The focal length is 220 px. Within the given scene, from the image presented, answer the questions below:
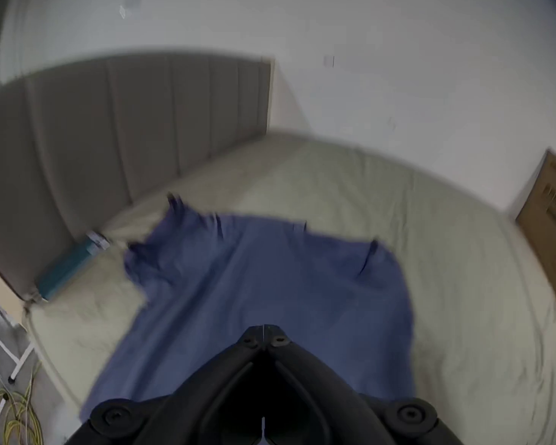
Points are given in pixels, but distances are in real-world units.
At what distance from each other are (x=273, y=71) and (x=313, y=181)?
69.2 cm

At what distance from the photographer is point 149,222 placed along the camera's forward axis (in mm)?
337

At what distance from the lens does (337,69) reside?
77.4cm

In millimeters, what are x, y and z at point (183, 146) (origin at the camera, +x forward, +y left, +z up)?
(471, 224, 188)

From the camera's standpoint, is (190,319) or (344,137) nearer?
(190,319)

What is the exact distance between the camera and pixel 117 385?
134mm

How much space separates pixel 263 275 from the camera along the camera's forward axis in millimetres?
276

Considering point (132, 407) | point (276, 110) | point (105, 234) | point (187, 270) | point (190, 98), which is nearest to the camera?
point (132, 407)

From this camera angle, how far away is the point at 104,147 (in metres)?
0.28

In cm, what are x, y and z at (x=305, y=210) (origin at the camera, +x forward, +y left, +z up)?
(40.5, -5.1, 2.3)

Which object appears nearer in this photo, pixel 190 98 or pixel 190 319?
pixel 190 319

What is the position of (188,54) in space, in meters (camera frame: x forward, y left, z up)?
(0.366, 0.191, 0.386)

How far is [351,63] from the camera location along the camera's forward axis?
0.74 m

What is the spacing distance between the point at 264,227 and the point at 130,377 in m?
0.29

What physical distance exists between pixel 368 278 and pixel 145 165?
0.46m

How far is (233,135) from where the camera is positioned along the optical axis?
658 mm

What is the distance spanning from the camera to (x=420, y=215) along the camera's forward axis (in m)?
0.45

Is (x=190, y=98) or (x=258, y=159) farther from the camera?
(x=258, y=159)

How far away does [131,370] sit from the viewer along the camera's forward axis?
0.495 feet

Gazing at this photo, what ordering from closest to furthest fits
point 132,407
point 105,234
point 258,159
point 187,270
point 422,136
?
point 132,407, point 187,270, point 105,234, point 258,159, point 422,136

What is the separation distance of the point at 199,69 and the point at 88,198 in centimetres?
38.5

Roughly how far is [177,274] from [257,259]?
11.3 cm

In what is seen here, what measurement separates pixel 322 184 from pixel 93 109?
0.48 m
